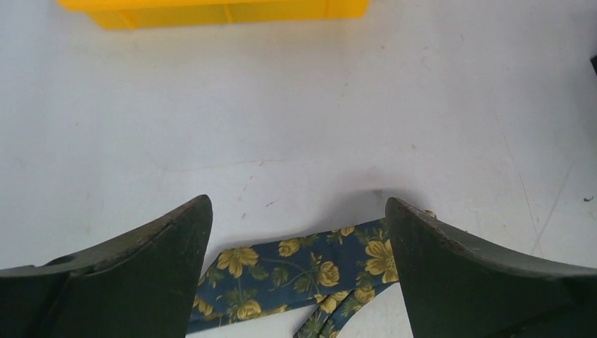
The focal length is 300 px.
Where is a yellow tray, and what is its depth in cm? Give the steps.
Position in the image: (146, 17)
Edge pixels: (87, 14), (362, 14)
Apparent size = 362 - 87 = 275 px
True size ~ 34.1 cm
Distance from the camera = focal length * true size / apparent size = 300 * 34.1 / 275 = 37.2 cm
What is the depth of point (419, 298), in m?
0.107
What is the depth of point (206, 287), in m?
0.306
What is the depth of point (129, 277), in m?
0.079
